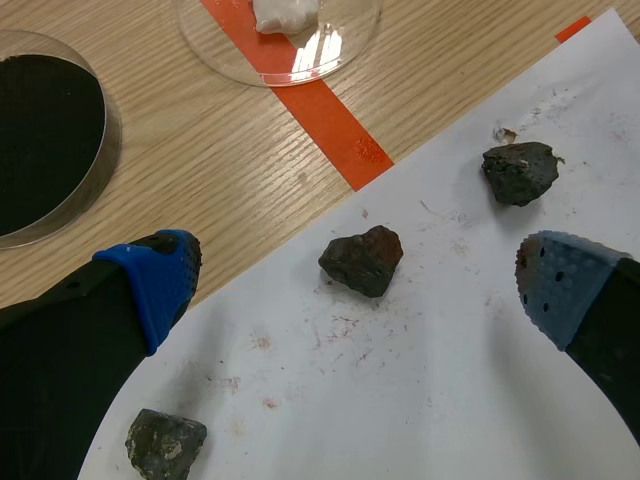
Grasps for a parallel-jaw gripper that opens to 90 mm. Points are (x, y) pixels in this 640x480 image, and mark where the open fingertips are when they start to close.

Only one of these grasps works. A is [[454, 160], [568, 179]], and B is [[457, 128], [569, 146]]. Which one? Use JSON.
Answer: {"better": "A", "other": "slips"}

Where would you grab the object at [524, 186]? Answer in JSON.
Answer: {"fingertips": [[468, 133], [557, 219]]}

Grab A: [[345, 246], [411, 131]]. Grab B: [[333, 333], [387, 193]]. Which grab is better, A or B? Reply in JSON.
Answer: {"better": "B", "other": "finger_hits_object"}

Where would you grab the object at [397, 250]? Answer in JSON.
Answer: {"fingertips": [[300, 233], [424, 284]]}

